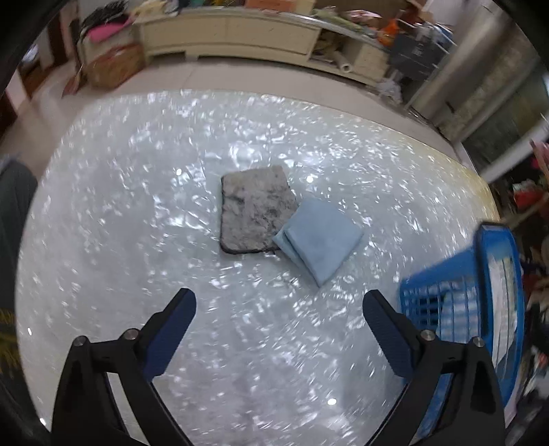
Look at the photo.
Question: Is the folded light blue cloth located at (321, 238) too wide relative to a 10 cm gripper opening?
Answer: no

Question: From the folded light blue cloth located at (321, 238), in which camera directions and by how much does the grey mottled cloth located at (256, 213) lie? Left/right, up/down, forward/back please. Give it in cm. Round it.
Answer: 6 cm left, 3 cm up, 1 cm back

